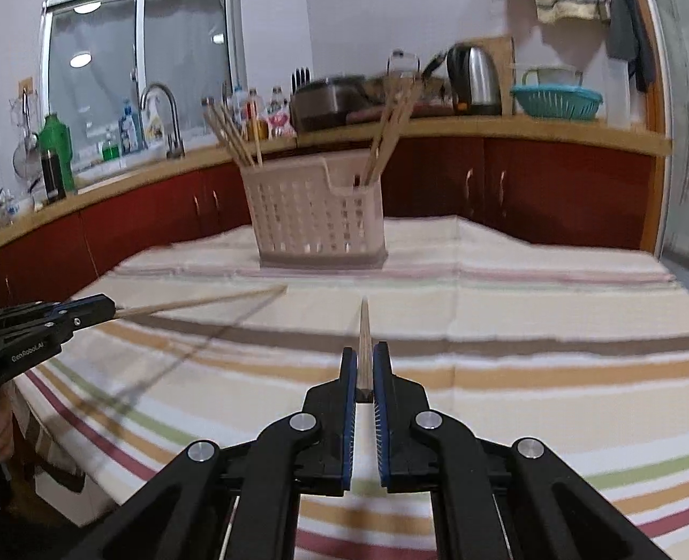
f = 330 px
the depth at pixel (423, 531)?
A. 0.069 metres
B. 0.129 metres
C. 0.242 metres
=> B.
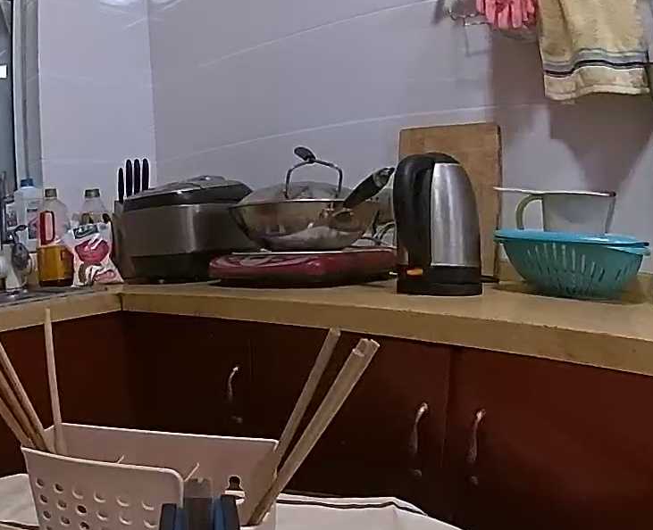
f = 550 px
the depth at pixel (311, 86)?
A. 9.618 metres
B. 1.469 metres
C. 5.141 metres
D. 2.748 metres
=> B.
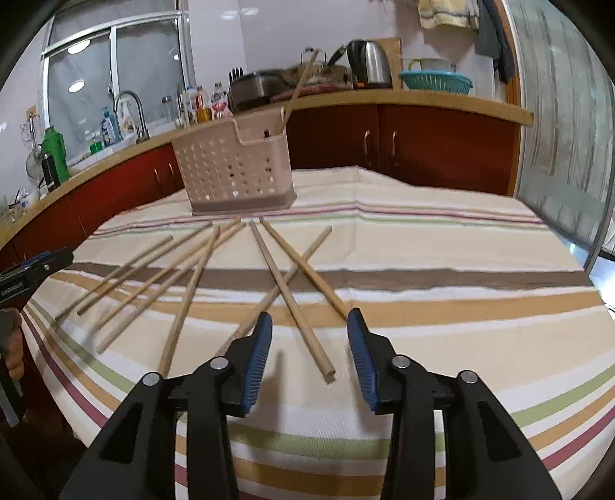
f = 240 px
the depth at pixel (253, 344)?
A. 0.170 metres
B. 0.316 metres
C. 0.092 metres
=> C.
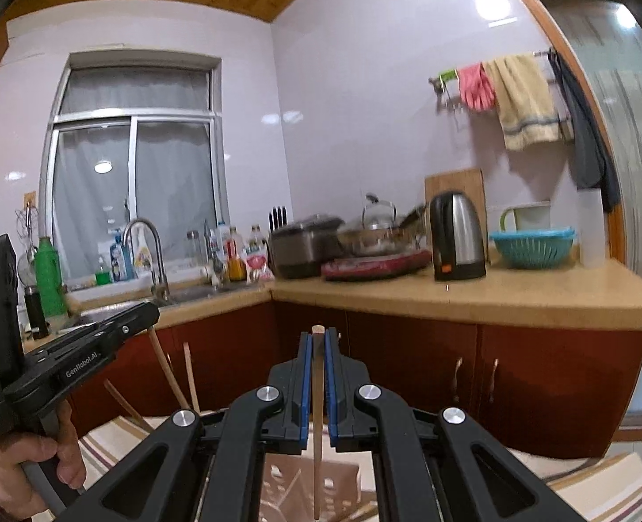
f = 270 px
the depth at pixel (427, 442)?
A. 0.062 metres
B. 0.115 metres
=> A.
